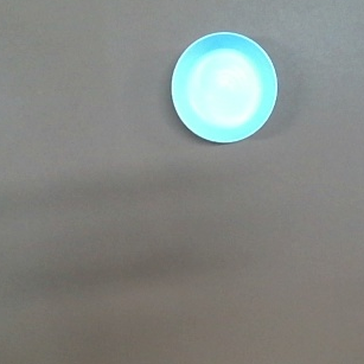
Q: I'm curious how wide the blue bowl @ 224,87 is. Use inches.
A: 4.9
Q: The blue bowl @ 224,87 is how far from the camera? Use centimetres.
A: 55.0
